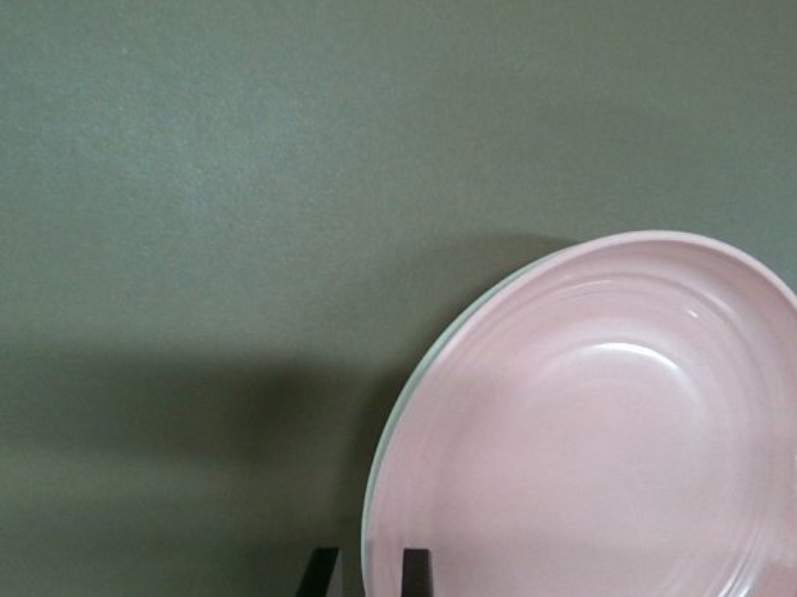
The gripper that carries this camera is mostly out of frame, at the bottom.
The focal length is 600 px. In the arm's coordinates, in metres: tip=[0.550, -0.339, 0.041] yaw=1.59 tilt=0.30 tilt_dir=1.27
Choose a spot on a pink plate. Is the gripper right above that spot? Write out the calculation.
Pink plate: at (609, 453)
Spot straight below the gripper: (339, 510)
Error right in the image ~ 0.103 m
Error up in the image ~ 0.013 m
Image right, in the arm's axes = (cos(yaw), sin(yaw)) = (cos(1.59), sin(1.59)) = (-0.019, 1.000)
Image up, in the arm's axes = (-sin(yaw), cos(yaw)) = (-1.000, -0.019)
Move = error right * image right + error up * image up = 0.103 * (-0.019, 1.000) + 0.013 * (-1.000, -0.019) = (-0.015, 0.103) m
Goal = tip + move = (0.550, -0.339) + (-0.015, 0.103) = (0.535, -0.236) m
Length of the move = sqrt((-0.015)**2 + 0.103**2) = 0.104 m
Lined up (within 0.02 m)? 0.104 >= 0.02, so no
